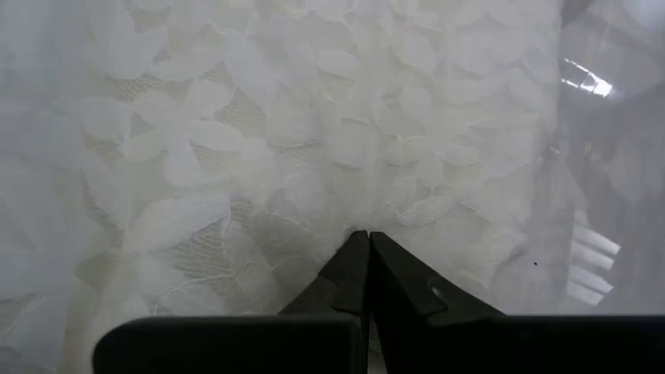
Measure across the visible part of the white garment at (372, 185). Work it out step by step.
True span ≈ 17.1 cm
Endpoints: (81, 185), (531, 185)
Span in pixels = 531 − 81 = 450 px
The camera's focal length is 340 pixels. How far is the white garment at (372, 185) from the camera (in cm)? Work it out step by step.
Depth = focal length × true span ÷ span in pixels = 340 × 17.1 ÷ 450 = 12.9 cm
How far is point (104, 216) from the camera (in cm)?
10.1
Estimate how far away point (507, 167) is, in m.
0.15
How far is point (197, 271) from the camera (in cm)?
10.2
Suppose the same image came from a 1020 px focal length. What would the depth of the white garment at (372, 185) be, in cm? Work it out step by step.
Depth = focal length × true span ÷ span in pixels = 1020 × 17.1 ÷ 450 = 38.8 cm
